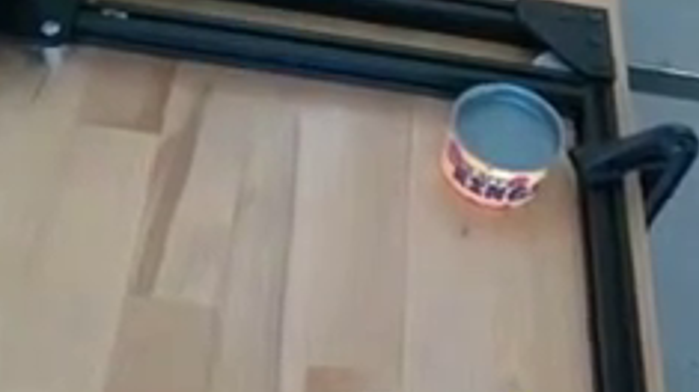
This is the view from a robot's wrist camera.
Q1. Reading the photo left to right like a line of English text, do you come to the small tin at pixel (504, 132) before or after the photo's centre?
A1. after

Q2. Where should a robot be, left or right of the small tin at pixel (504, 132), to pull it away from the side edge of the picture it's nearest?
A2. left

